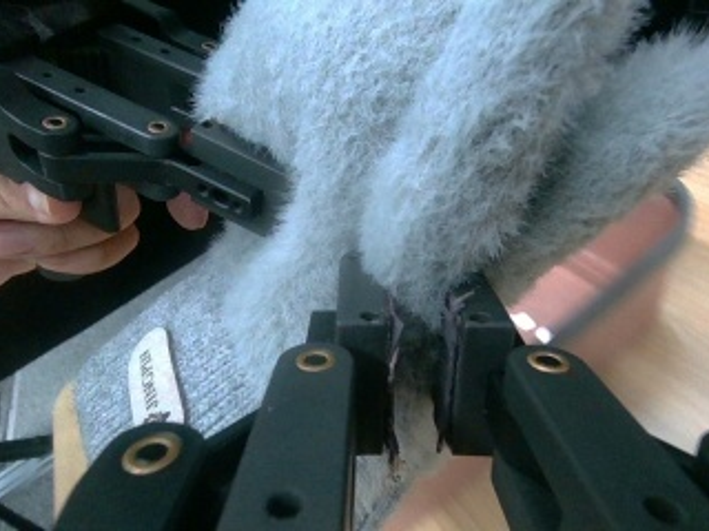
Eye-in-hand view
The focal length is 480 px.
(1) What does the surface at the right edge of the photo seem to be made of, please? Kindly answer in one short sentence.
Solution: It seems to be made of wood.
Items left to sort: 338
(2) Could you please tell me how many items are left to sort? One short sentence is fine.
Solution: There are 338 items left to sort.
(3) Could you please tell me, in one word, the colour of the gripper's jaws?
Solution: Black
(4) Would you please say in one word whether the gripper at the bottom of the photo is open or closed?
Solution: Closed
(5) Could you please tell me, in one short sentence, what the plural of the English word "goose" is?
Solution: The plural of "goose" is "geese".
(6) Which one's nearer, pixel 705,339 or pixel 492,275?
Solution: pixel 492,275
